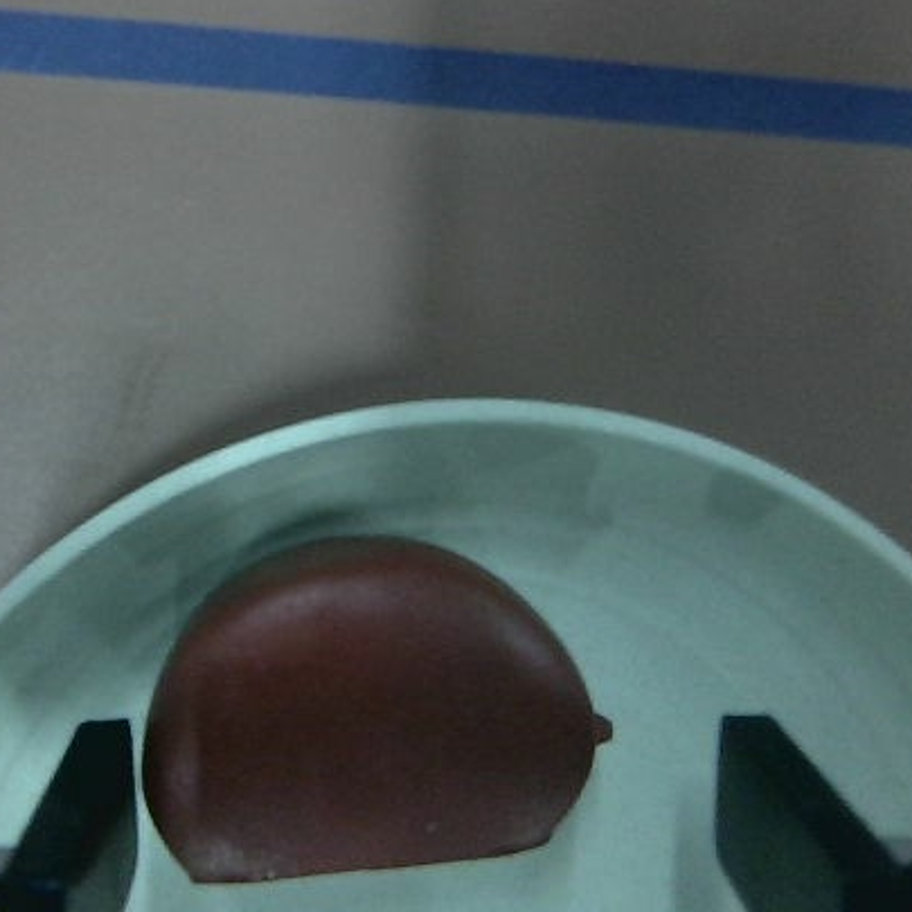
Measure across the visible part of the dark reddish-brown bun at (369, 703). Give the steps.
True size ≈ 6.0 cm
Edge pixels: (148, 725), (585, 682)
Apparent size = √((585 − 148)² + (725 − 682)²) = 439 px
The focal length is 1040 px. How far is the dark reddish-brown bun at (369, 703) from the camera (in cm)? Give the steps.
Depth = focal length × true size / apparent size = 1040 × 6.0 / 439 = 14.2 cm
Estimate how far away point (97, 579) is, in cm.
15.4
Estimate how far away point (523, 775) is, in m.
0.140
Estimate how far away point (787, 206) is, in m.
0.179
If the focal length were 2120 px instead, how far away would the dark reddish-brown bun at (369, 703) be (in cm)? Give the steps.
Depth = focal length × true size / apparent size = 2120 × 6.0 / 439 = 29.0 cm
